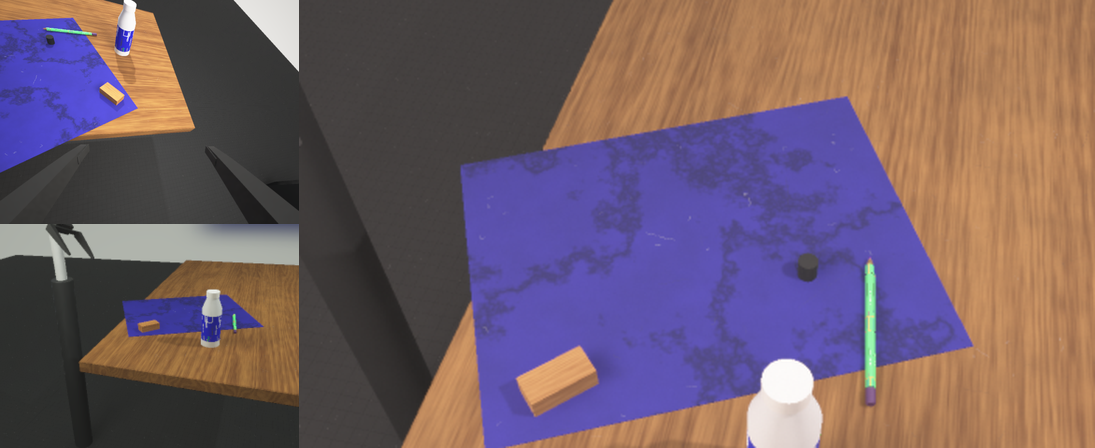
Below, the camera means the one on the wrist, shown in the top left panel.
Q1. So how far away from us is the block seen at (112,93) in this picture? Measure in m. Roughly is fine.
A1. 0.33 m

Q2. What depth does the camera see the bottle seen at (126,28) at? Measure in m. Roughly is fine.
A2. 0.36 m

Q3. does the camera sit more than 0.2 m from the spot at (133,48)
A3. yes

Q4. At what distance from the camera does the pencil seen at (69,31) appear? Measure in m. Roughly is fine.
A4. 0.40 m

